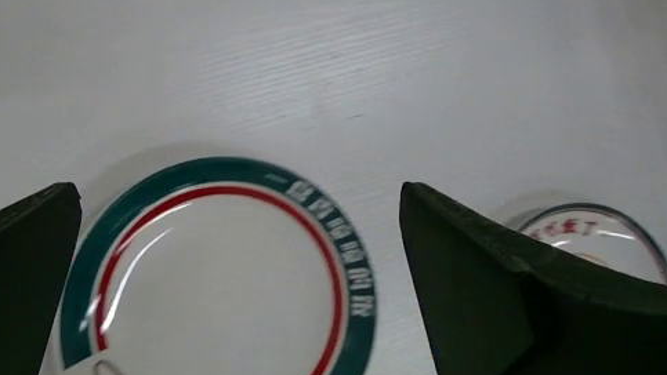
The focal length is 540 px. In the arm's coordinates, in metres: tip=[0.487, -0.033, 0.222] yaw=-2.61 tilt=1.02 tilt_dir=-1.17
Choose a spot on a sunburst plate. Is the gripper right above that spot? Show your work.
Sunburst plate: at (601, 236)
Where the gripper would land: (183, 197)
Offset right in the image ~ 0.314 m
Offset up in the image ~ -0.030 m
Image right, in the arm's axes = (cos(yaw), sin(yaw)) = (cos(-2.61), sin(-2.61)) = (-0.862, -0.507)
Image up, in the arm's axes = (-sin(yaw), cos(yaw)) = (0.507, -0.862)
Move = offset right * image right + offset up * image up = 0.314 * (-0.862, -0.507) + (-0.030) * (0.507, -0.862) = (-0.286, -0.133) m
Goal = tip + move = (0.487, -0.033) + (-0.286, -0.133) = (0.201, -0.166) m
Length of the move = sqrt((-0.286)**2 + (-0.133)**2) = 0.315 m
Lined up (within 0.02 m)? 0.315 >= 0.02, so no
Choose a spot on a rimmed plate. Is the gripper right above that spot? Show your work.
Rimmed plate: at (218, 315)
Where the gripper would land: (183, 197)
Offset right in the image ~ 0.024 m
Offset up in the image ~ -0.074 m
Image right, in the arm's axes = (cos(yaw), sin(yaw)) = (cos(-2.61), sin(-2.61)) = (-0.862, -0.507)
Image up, in the arm's axes = (-sin(yaw), cos(yaw)) = (0.507, -0.862)
Move = offset right * image right + offset up * image up = 0.024 * (-0.862, -0.507) + (-0.074) * (0.507, -0.862) = (-0.058, 0.052) m
Goal = tip + move = (0.487, -0.033) + (-0.058, 0.052) = (0.429, 0.019) m
Length of the move = sqrt((-0.058)**2 + 0.052**2) = 0.078 m
Lined up (within 0.02 m)? 0.078 >= 0.02, so no
